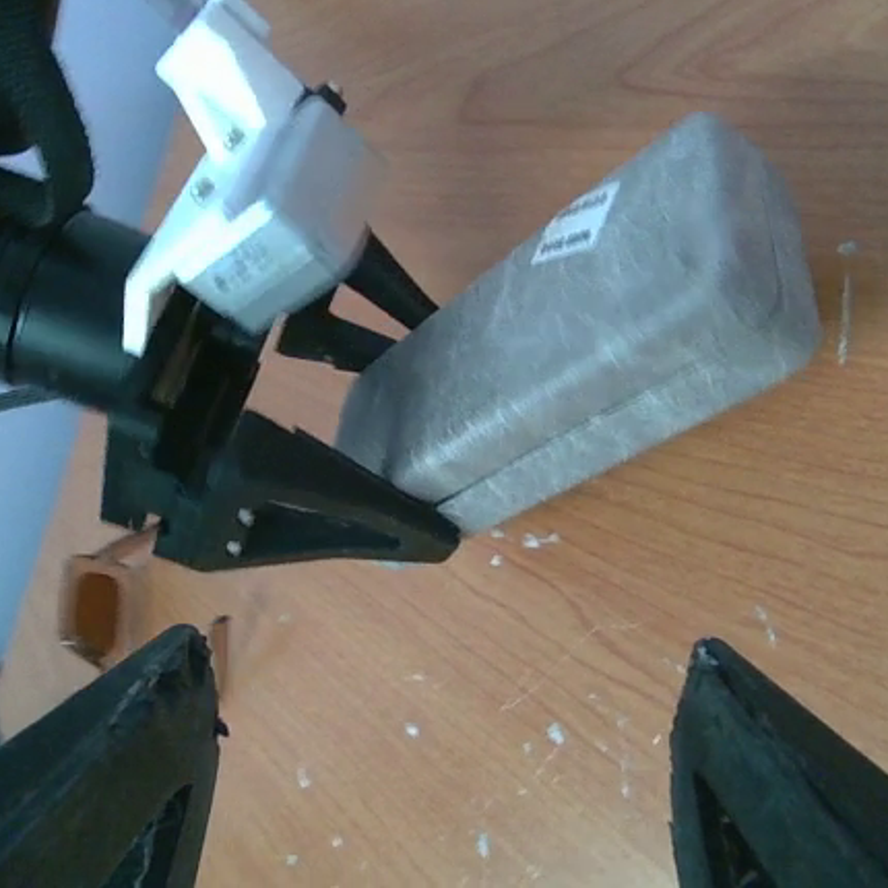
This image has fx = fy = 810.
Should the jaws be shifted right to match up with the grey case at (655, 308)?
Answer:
yes
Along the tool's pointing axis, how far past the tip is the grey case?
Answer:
about 97 millimetres
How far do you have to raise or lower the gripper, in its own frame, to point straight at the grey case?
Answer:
up: 6 millimetres
